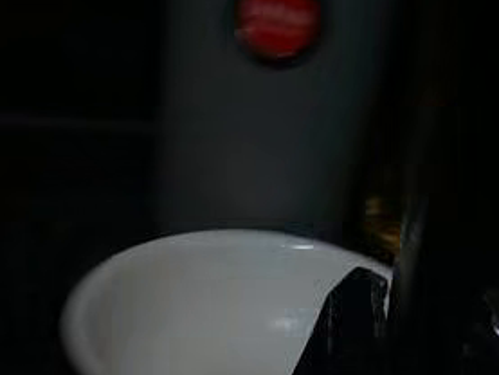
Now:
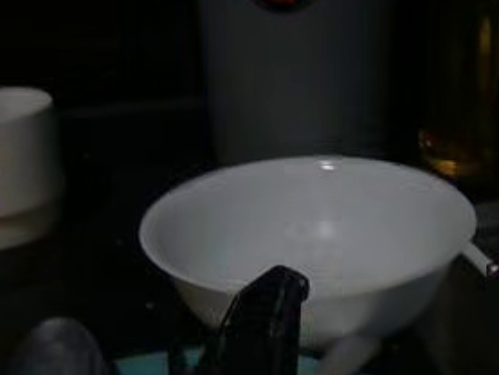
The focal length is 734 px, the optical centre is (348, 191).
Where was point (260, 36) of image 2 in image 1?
[236, 89]
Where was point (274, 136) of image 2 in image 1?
[230, 198]
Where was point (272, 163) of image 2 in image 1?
[225, 232]
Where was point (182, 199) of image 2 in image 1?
[118, 267]
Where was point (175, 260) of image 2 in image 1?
[105, 352]
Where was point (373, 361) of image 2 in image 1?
out of view
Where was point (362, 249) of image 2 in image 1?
hidden
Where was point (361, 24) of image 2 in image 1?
[349, 92]
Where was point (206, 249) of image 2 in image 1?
[138, 332]
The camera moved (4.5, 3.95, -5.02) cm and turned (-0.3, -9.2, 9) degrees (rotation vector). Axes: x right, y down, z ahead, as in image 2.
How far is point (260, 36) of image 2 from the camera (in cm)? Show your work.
In image 1: (236, 89)
Lens distortion: small
Corrected for the turn = (236, 89) rotated by (0.3, 9.2, -9) degrees = (340, 96)
Shift in x = 340 − 260 = 80 px
Pixels from centre = 340 − 348 = -8 px
Depth = (focal length × move right − pixels from centre × move ahead) ÷ shift = (734 × 4.5 − (-8) × (-5.02)) ÷ 80 = (3303 − 40.16) ÷ 80 = 3262.84 ÷ 80 = 40.8 cm
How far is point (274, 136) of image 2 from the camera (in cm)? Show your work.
In image 1: (230, 198)
Lens distortion: small
Corrected for the turn = (230, 198) rotated by (0.3, 9.2, -9) degrees = (351, 203)
Shift in x = 351 − 274 = 77 px
Pixels from centre = 351 − 348 = 3 px
Depth = (focal length × move right − pixels from centre × move ahead) ÷ shift = (734 × 4.5 − 3 × (-5.02)) ÷ 77 = (3303 − (-15.06)) ÷ 77 = 3318.06 ÷ 77 = 43.1 cm
